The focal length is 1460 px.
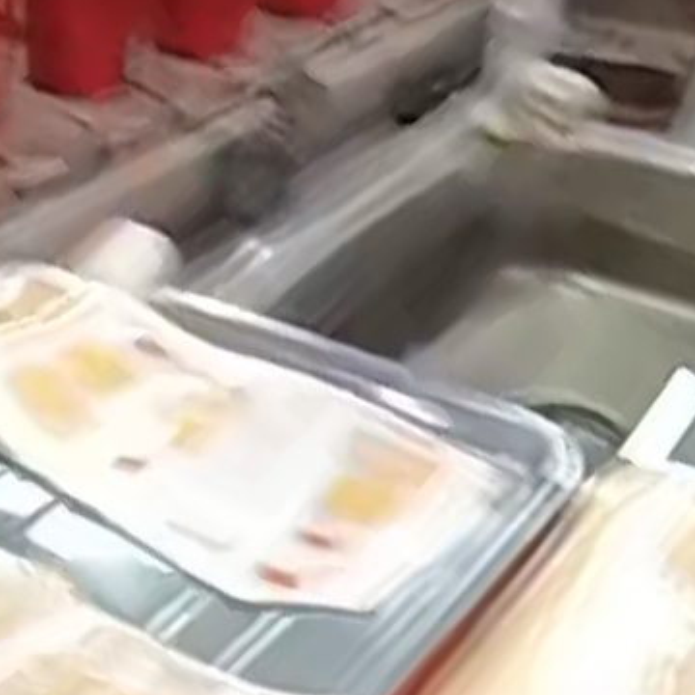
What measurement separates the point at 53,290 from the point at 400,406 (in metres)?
0.185

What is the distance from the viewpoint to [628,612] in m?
0.564

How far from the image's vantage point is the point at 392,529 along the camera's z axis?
1.936 ft

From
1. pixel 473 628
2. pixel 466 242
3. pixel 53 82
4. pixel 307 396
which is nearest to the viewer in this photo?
pixel 473 628

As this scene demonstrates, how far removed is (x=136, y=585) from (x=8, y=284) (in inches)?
8.40

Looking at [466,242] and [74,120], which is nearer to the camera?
[74,120]

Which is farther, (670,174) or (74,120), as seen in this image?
(670,174)

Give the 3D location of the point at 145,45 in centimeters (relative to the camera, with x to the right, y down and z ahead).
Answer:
(-14.2, -21.4, 103.4)

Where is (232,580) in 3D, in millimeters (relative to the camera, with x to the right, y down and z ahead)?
(-44, 90, 561)

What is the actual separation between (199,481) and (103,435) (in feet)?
0.167

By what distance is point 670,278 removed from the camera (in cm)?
106.0

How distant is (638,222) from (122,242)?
1.370 ft

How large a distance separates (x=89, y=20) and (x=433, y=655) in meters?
0.591

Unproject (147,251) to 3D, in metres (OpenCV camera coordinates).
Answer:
(-0.109, -0.052, 0.795)

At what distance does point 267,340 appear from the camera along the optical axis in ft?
2.315

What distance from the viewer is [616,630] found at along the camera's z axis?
21.97 inches

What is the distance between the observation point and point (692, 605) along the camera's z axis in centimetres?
57.5

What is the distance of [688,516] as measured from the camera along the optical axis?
2.036ft

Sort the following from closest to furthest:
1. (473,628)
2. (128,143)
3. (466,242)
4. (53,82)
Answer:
(473,628), (128,143), (53,82), (466,242)

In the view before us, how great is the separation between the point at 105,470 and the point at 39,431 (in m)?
0.040

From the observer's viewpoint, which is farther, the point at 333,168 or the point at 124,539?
the point at 333,168

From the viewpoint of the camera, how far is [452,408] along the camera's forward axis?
670 mm

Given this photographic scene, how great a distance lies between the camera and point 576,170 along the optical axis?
1.043m
